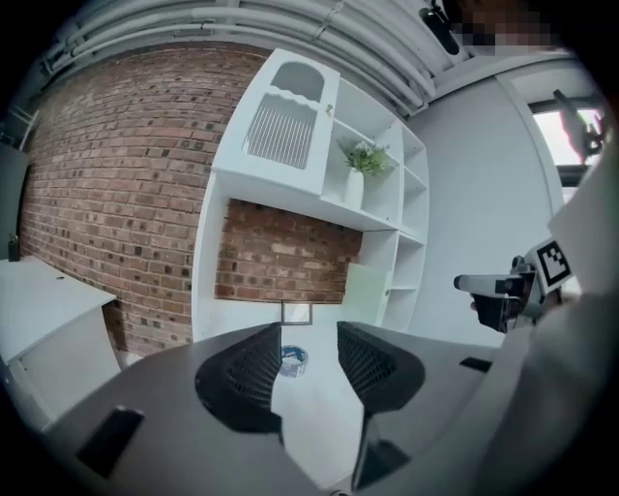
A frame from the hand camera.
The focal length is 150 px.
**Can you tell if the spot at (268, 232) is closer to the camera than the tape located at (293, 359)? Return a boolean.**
false

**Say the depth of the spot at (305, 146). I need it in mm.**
Close to 392 mm.

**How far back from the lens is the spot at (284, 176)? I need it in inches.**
14.6 in from the camera.

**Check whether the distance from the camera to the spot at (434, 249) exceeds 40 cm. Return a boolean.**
true

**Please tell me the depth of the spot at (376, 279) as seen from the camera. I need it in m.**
It's 0.587 m away.

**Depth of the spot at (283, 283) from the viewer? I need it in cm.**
I'd estimate 73.5 cm.

